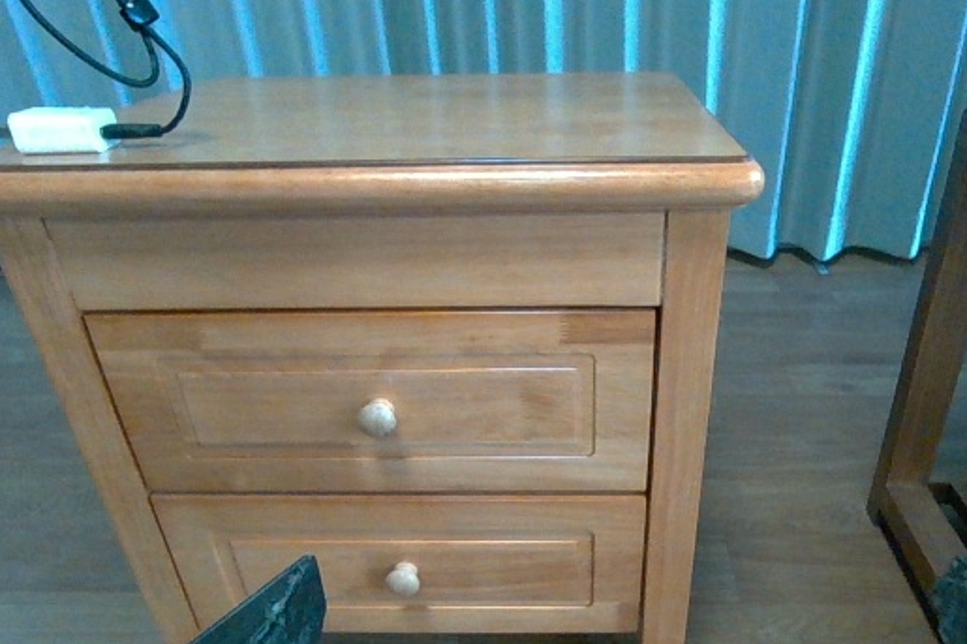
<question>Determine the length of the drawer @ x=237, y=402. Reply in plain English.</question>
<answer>The longest measurement of the drawer @ x=237, y=402 is around 36.6 cm.</answer>
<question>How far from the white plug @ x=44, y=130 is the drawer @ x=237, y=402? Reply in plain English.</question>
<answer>Straight-line distance, the drawer @ x=237, y=402 to the white plug @ x=44, y=130: 19.7 cm.</answer>
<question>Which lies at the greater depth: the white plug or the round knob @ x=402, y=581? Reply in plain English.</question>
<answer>In this photo, of the white plug and the round knob @ x=402, y=581, the more distant one is the round knob.</answer>
